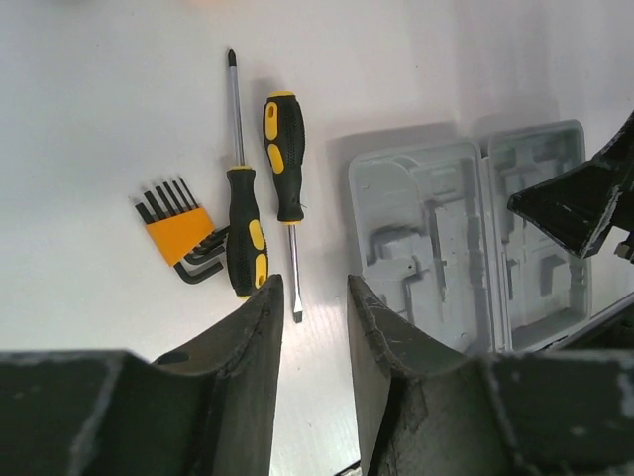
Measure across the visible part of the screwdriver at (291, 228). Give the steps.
True size: about 15.6 cm
Edges: (280, 91), (299, 321)
Apparent size = sqrt((299 - 280)^2 + (321 - 91)^2) = 231 px
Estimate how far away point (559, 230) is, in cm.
27.6
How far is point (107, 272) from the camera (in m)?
0.227
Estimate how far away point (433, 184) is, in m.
0.306
